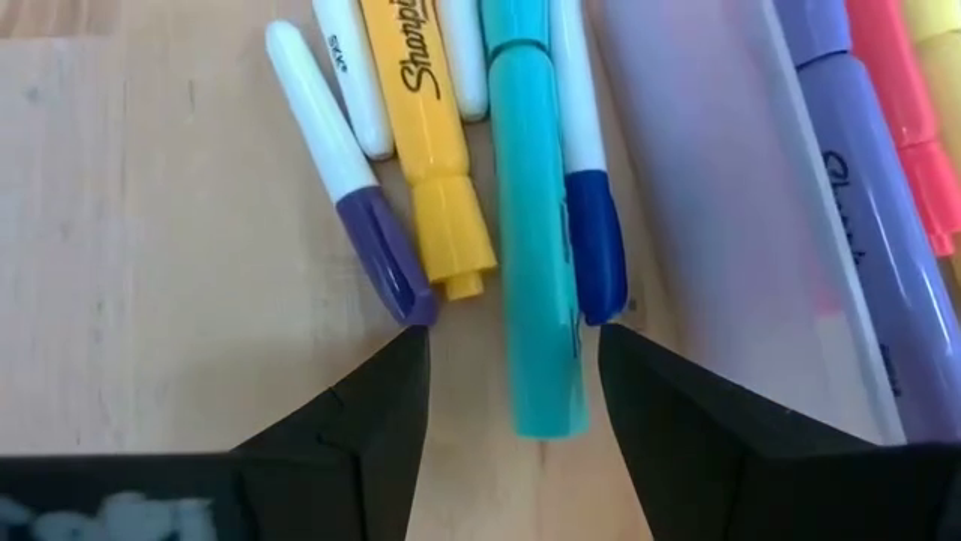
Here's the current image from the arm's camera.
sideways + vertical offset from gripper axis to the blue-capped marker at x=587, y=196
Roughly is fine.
2 centimetres right, 3 centimetres up
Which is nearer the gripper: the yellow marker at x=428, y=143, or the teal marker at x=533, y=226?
The teal marker
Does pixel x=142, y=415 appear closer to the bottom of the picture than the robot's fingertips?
Yes
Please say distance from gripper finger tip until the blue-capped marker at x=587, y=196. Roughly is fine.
4 centimetres
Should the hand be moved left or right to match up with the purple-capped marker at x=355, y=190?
Left
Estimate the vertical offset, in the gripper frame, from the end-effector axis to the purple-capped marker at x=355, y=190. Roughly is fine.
3 centimetres up
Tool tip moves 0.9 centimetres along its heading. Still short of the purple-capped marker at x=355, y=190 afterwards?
Yes
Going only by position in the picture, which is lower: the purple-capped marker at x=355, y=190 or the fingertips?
The fingertips
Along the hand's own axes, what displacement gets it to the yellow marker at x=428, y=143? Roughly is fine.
2 centimetres left, 4 centimetres up, 2 centimetres forward
